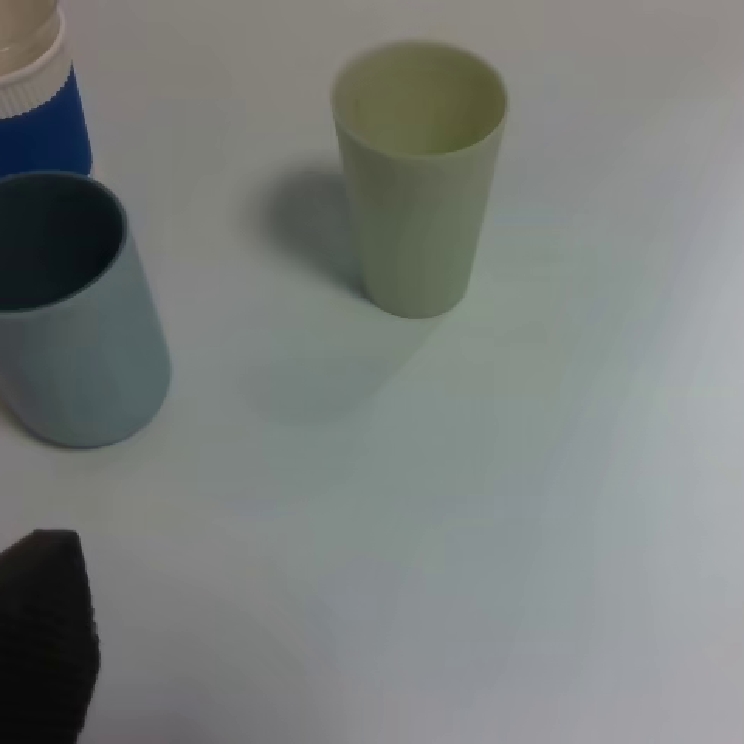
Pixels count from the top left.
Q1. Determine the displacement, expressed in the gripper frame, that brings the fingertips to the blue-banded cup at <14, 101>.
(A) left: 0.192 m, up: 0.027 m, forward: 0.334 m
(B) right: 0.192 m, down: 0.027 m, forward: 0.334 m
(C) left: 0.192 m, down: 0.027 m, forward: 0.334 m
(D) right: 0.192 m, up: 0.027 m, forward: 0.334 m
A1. A

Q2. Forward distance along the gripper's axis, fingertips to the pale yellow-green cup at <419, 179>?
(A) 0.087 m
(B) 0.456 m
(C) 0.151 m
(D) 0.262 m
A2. D

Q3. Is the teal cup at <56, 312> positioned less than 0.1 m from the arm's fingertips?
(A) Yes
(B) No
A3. B

